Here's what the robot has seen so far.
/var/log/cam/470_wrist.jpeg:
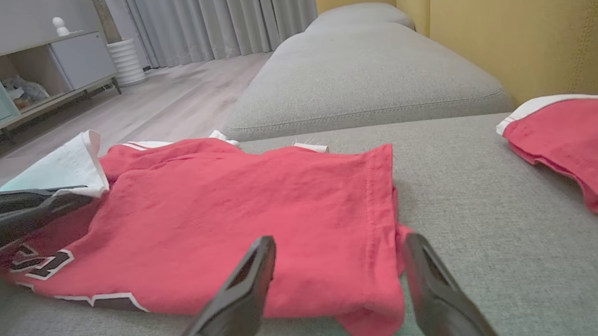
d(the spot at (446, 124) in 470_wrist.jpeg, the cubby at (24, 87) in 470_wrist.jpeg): 2831 mm
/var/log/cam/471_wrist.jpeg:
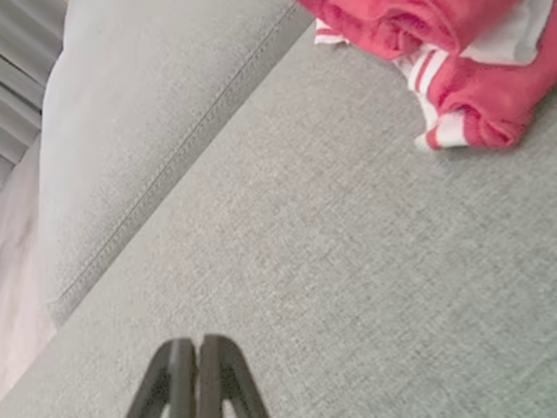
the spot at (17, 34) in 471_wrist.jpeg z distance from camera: 3475 mm
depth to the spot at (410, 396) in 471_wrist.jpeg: 179 mm
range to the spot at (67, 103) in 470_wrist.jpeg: 2900 mm
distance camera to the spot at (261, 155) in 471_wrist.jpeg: 337 mm
